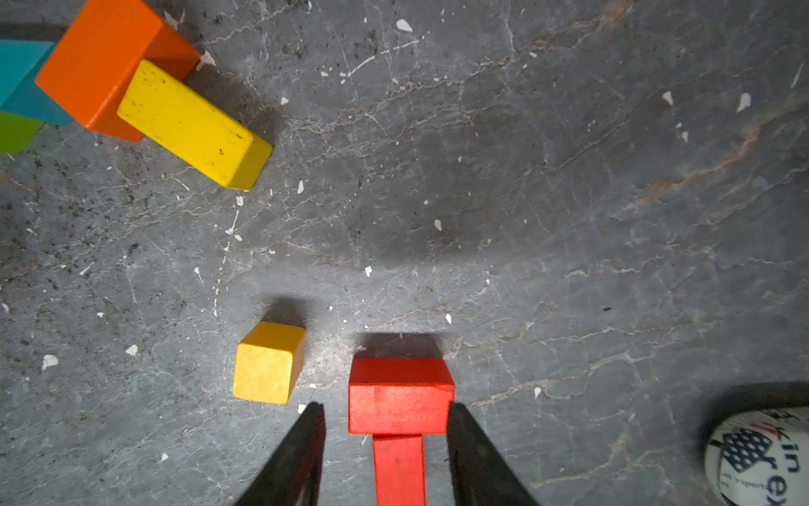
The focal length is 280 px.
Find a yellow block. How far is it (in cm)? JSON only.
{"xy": [161, 108], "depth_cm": 13.2}
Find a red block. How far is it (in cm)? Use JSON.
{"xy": [400, 391], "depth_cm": 15.8}
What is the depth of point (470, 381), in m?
0.190
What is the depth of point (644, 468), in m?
0.205
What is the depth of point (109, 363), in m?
0.178
